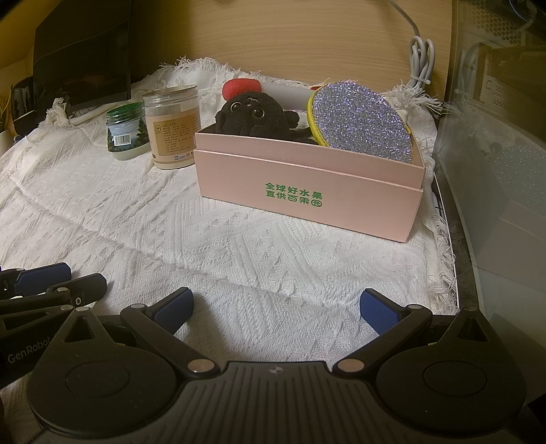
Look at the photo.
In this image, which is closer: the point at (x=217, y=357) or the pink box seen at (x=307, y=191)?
the point at (x=217, y=357)

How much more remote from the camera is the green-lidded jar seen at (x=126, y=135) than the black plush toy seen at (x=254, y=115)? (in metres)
around 0.115 m

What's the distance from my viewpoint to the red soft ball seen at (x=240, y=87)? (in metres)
around 0.218 m

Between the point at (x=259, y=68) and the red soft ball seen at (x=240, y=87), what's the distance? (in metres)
around 0.213 m

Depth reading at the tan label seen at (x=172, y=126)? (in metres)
around 0.256 m

